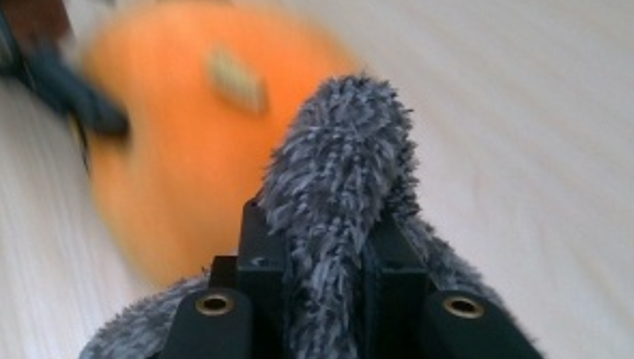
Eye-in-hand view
[request] how far pixel column 155, row 216 from the blurred plush @ column 185, row 142
Use a full sentence.
[reply] From pixel column 155, row 216 to the blurred plush @ column 185, row 142 it is 0.9 inches.
[request] what depth is the blurred plush @ column 185, row 142 at
Use a full sentence.
[reply] Along the camera's viewing axis, the blurred plush @ column 185, row 142 is 5.1 inches out.
[request] Tell me how far into the scene pixel column 1, row 93 sits, measured from the camera. Use a full sentence.
[reply] The depth at pixel column 1, row 93 is 11.4 inches.
[request] So how far away from us is pixel column 286, row 293 in this picture? Use a full sentence.
[reply] Pixel column 286, row 293 appears at a camera distance of 3.0 inches.
